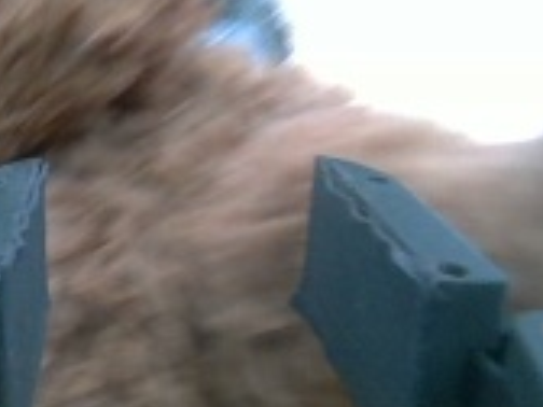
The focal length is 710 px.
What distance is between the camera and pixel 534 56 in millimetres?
417

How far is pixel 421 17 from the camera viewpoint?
0.460m

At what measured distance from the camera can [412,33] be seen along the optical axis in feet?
1.453

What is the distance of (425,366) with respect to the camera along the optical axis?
2.96 inches

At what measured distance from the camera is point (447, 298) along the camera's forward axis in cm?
7.4

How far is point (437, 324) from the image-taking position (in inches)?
2.91

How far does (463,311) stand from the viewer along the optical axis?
0.074 m

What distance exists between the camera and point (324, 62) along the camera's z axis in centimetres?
41.3
